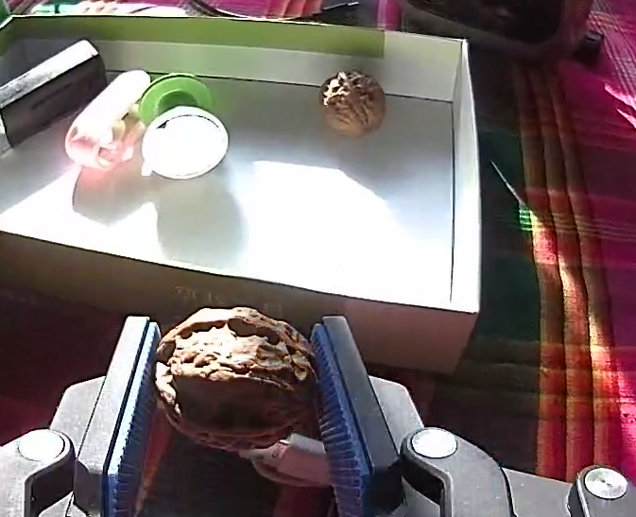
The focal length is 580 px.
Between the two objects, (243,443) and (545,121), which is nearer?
(243,443)

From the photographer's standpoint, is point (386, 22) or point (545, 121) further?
point (386, 22)

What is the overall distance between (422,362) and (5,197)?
0.184 meters

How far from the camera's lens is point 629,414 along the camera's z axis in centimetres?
17.3

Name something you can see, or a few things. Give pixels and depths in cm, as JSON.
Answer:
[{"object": "walnut", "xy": [239, 377], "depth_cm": 10.3}]

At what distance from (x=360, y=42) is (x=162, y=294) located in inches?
5.96

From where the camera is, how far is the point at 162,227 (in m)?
0.219

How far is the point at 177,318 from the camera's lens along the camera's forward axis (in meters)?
0.183

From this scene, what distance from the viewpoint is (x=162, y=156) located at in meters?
0.223

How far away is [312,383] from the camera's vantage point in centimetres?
11.0

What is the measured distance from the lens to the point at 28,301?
196 mm

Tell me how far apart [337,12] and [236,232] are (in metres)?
0.177

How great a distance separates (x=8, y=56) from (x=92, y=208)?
4.89 inches

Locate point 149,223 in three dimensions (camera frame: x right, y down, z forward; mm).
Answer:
(-65, -13, 219)

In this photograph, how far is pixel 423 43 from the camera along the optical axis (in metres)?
0.248

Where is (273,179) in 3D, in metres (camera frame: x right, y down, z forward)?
(-0.018, -0.032, 0.236)

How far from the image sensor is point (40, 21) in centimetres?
26.7
